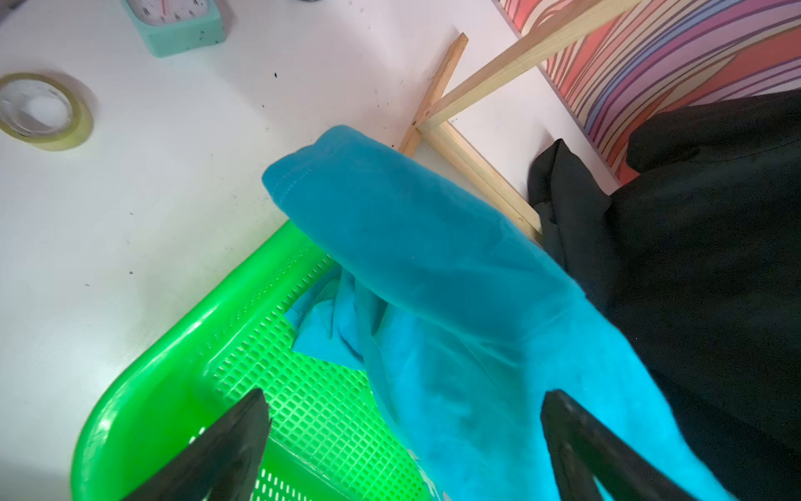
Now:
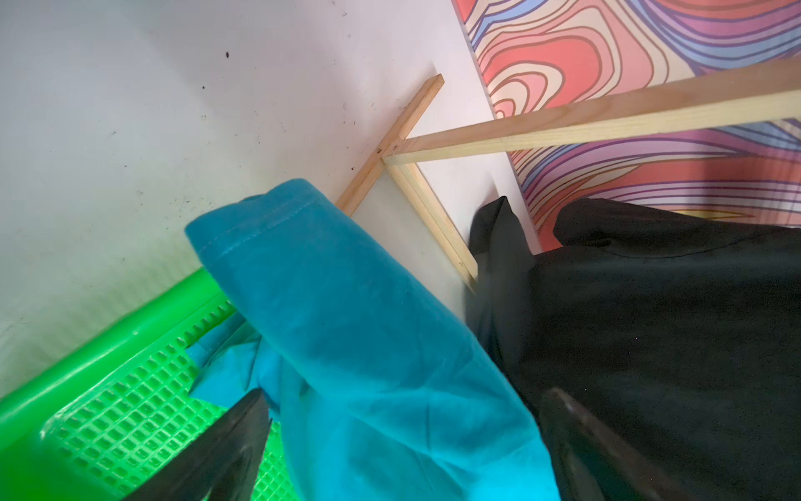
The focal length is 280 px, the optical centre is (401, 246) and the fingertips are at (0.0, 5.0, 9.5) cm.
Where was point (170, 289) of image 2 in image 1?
[261, 247]
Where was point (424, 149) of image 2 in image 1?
[451, 102]
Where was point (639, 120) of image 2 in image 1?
out of view
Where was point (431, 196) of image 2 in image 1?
[472, 152]
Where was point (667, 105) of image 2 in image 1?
out of view
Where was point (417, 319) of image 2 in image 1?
[446, 212]
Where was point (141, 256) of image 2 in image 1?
[242, 244]
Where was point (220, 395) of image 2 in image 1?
[314, 347]
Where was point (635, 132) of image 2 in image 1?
out of view
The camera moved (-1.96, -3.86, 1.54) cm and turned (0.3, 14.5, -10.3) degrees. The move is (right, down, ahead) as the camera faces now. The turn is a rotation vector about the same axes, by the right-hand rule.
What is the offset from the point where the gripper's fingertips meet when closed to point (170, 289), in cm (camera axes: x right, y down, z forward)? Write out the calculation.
Same point in image 1: (261, 247)
Lens distortion: small
With the camera's turn undone = (261, 247) rotated by (-0.3, -14.5, 10.3) degrees = (160, 212)
Parallax in y = 212 - 289 = -77 px
Pixels from centre = 212 - 246 = -34 px
Depth = (focal length · move down - pixels from centre · move ahead) / parallax = (280 · (-3.86) - (-34) · 1.54) / (-77) = (-1080.8 - (-52.36)) / (-77) = -1028.44 / (-77) = 13.4 cm
Right of the camera = (x - centre x) · depth / focal length = (170 - 401) · 13.4 / 280 = -11.1 cm
Down from the camera = (y - centre y) · depth / focal length = (289 - 246) · 13.4 / 280 = 2.1 cm
Offset = (right, down, depth) - fingertips = (-11.1, 2.1, 13.4) - (0.0, 5.0, 9.5) = (-11.1, -2.9, 3.9) cm
If I closed now, would that point be between the fingertips? no
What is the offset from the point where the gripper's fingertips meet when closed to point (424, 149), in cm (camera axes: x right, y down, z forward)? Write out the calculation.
Same point in image 1: (451, 102)
Lens distortion: small, but non-square pixels can throw off triangulation
Depth ≈ 25.8 cm
Right of the camera ≈ 2.1 cm
Down from the camera ≈ -8.4 cm
Offset = (right, down, depth) - fingertips = (2.1, -8.4, 25.8) - (0.0, 5.0, 9.5) = (2.1, -13.4, 16.3) cm
If I closed now, would that point be between the fingertips? no
